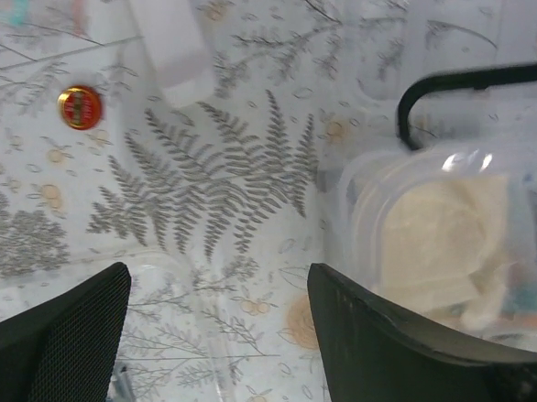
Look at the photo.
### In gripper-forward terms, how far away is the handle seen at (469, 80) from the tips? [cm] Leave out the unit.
11.6

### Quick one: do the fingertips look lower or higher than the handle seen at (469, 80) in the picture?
lower

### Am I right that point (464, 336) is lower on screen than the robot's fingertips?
yes

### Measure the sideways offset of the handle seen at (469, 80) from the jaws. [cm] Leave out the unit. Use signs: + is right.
13.6

